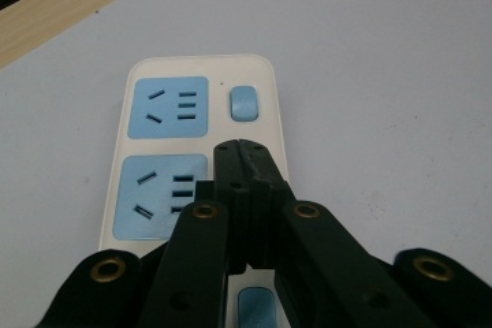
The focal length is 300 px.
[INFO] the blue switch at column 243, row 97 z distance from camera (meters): 0.131
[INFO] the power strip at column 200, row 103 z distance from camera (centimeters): 13.2
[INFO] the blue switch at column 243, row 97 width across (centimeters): 1.1
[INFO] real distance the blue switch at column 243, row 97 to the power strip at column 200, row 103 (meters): 0.019
